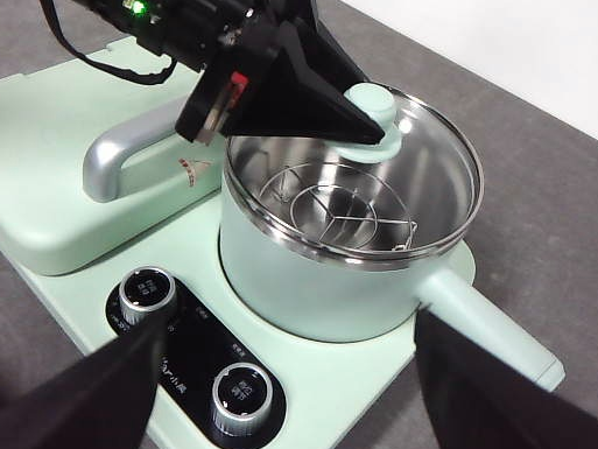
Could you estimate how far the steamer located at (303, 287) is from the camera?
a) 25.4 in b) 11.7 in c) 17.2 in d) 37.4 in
b
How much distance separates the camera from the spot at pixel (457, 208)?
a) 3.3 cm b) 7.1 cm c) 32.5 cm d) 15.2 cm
c
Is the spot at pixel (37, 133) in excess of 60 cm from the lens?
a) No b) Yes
a
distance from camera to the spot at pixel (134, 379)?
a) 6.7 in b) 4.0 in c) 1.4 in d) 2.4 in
b
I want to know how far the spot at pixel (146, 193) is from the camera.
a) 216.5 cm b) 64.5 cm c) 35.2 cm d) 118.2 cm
c
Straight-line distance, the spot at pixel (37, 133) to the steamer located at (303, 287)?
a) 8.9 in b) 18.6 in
a
